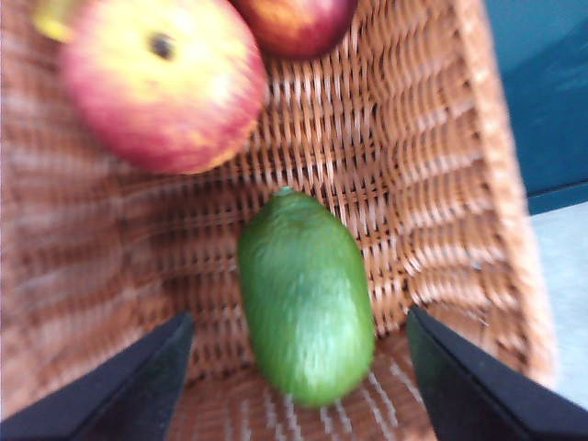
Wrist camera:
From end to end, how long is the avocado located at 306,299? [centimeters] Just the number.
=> 8.7
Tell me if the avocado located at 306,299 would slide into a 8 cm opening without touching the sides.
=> Yes.
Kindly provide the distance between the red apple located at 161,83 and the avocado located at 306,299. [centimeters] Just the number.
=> 8.9
